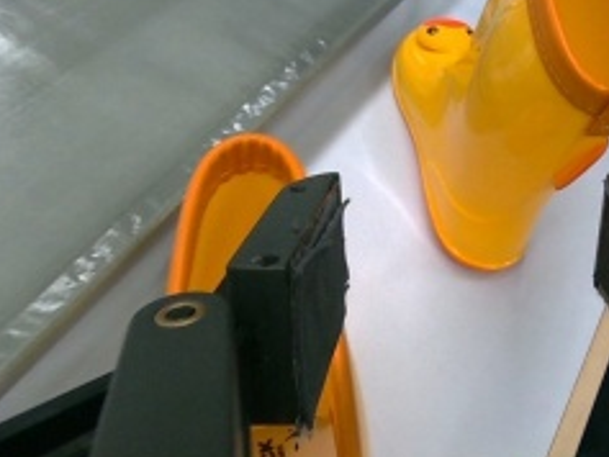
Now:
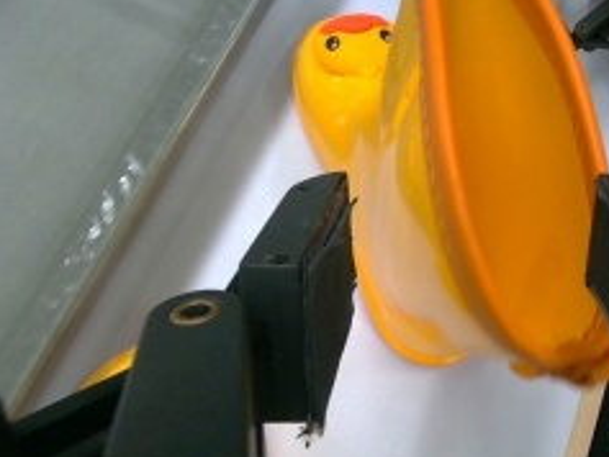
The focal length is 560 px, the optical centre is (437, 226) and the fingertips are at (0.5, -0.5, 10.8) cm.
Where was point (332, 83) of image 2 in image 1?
[427, 58]
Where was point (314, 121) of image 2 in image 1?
[408, 83]
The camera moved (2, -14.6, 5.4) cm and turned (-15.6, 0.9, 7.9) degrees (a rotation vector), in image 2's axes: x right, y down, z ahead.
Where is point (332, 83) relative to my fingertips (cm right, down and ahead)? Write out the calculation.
Same point in image 1: (427, 58)
Lens distortion: small
With the camera's turn undone = (427, 58) rotated by (15.6, -0.9, -7.9) degrees = (379, -123)
Parallax in y = -123 - 83 = -206 px
Pixels from centre = -123 - 226 = -349 px
Depth = (focal length · move down - pixels from centre · move ahead) / parallax = (560 · (-14.6) - (-349) · 5.4) / (-206) = (-8176 - (-1884.6)) / (-206) = -6291.4 / (-206) = 30.5 cm
Right of the camera = (x - centre x) · depth / focal length = (332 - 437) · 30.5 / 560 = -5.7 cm
Down from the camera = (y - centre y) · depth / focal length = (83 - 226) · 30.5 / 560 = -7.8 cm
Offset = (right, down, depth) - fingertips = (-5.7, -7.8, 30.5) - (0.5, -0.5, 10.8) = (-6.2, -7.3, 19.7) cm
Would closing now pinch that exact spot? no
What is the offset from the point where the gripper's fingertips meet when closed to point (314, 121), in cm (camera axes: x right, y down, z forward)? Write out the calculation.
Same point in image 1: (408, 83)
Lens distortion: small
With the camera's turn undone = (408, 83) rotated by (15.6, -0.9, -7.9) degrees = (362, -89)
Parallax in y = -89 - 121 = -210 px
Pixels from centre = -89 - 226 = -315 px
Depth = (focal length · move down - pixels from centre · move ahead) / parallax = (560 · (-14.6) - (-315) · 5.4) / (-210) = (-8176 - (-1701)) / (-210) = -6475 / (-210) = 30.8 cm
Right of the camera = (x - centre x) · depth / focal length = (314 - 437) · 30.8 / 560 = -6.8 cm
Down from the camera = (y - centre y) · depth / focal length = (121 - 226) · 30.8 / 560 = -5.8 cm
Offset = (right, down, depth) - fingertips = (-6.8, -5.8, 30.8) - (0.5, -0.5, 10.8) = (-7.3, -5.3, 20.0) cm
Would closing now pinch that exact spot? no
